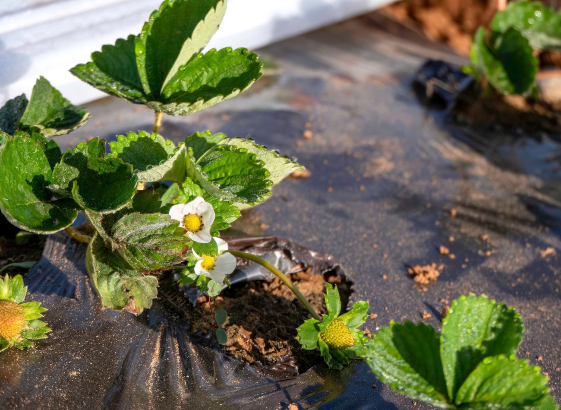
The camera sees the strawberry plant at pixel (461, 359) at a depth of 39 cm.
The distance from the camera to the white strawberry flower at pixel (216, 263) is 45 cm.
